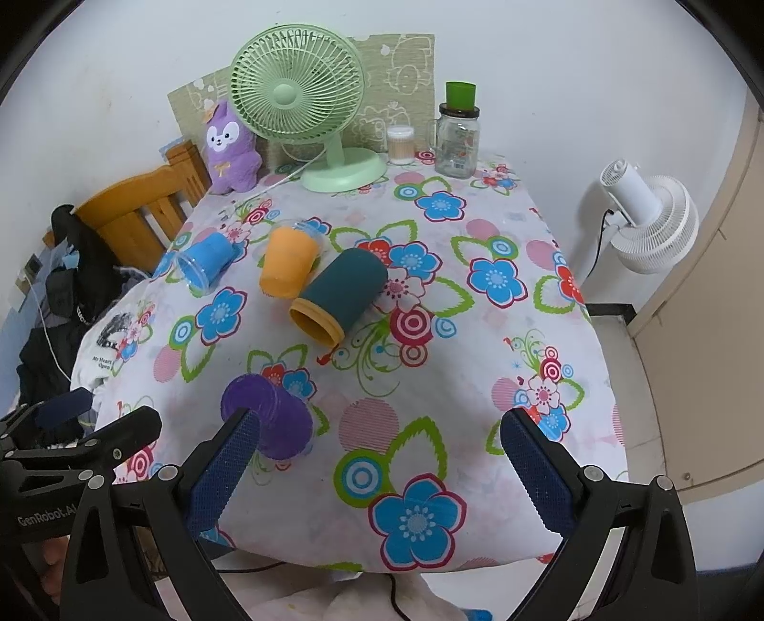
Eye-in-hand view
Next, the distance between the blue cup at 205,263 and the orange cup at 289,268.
145 mm.

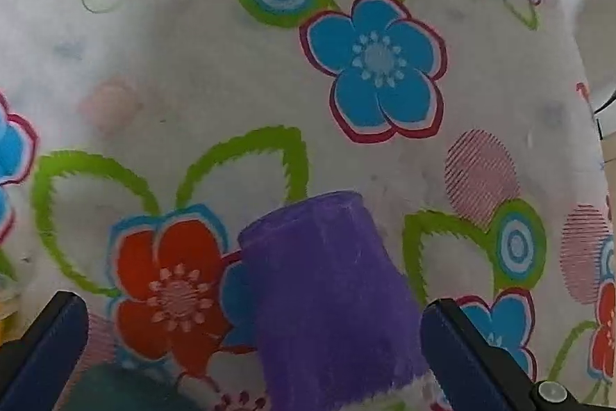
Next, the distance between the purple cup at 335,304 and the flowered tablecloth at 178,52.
145 mm.

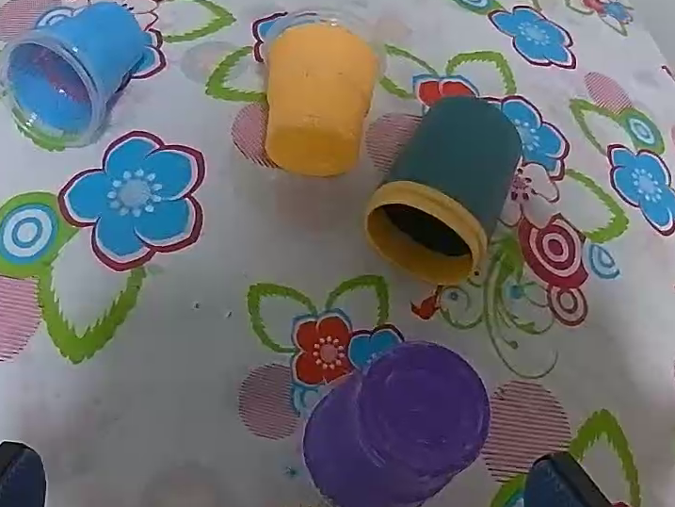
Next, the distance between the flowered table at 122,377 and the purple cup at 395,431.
144 mm.

